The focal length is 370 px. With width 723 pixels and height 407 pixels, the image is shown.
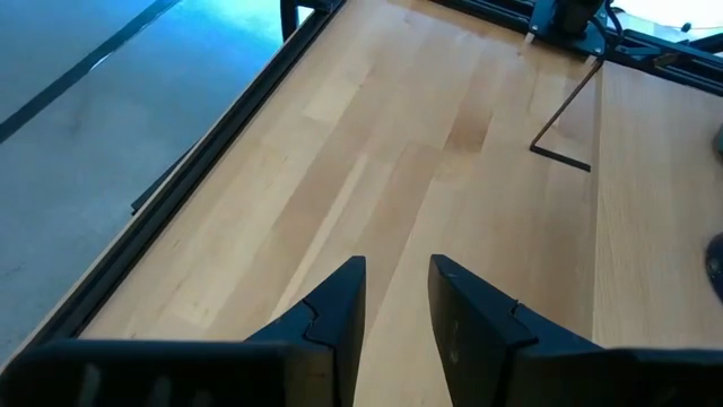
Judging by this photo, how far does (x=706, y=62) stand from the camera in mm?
575

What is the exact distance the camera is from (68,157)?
1.461 meters

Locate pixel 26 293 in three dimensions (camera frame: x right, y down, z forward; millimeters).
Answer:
(-1113, 283, 1191)

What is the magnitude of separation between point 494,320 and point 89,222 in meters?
1.641

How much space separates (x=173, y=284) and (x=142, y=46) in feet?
6.330

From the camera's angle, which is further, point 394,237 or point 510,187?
point 510,187

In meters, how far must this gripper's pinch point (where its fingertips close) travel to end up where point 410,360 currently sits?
0.278

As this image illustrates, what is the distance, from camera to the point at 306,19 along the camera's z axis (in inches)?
22.40

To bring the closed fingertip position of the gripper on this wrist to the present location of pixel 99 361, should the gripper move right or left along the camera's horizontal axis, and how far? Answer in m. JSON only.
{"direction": "left", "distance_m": 0.036}

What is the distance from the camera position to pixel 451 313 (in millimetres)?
85

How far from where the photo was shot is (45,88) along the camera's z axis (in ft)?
5.286

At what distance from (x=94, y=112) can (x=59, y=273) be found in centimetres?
74.1

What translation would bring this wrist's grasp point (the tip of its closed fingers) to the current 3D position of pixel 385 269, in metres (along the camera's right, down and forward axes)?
(0.013, 0.048, 0.287)

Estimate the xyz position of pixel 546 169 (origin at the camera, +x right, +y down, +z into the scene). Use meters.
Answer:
(0.245, -0.051, 0.491)

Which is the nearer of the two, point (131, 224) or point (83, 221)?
point (131, 224)

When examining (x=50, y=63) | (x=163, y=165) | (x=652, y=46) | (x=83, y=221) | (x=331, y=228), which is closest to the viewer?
(x=331, y=228)

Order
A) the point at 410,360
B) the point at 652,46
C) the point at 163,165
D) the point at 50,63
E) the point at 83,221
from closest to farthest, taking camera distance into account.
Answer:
the point at 410,360
the point at 652,46
the point at 83,221
the point at 163,165
the point at 50,63

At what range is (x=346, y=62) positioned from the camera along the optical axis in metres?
0.552

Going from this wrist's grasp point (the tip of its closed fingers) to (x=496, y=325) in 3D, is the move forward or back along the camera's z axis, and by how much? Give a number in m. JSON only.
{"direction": "back", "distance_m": 0.045}

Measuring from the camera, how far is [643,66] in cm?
59.7

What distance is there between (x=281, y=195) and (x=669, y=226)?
1.202 feet

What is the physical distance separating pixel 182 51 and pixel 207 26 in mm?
224

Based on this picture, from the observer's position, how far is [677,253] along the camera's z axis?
10.67 inches

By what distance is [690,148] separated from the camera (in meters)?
0.328

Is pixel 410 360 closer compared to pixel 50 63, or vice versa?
pixel 410 360

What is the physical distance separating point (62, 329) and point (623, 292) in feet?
1.521

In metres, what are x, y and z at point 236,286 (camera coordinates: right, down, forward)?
(-0.130, 0.081, 0.370)
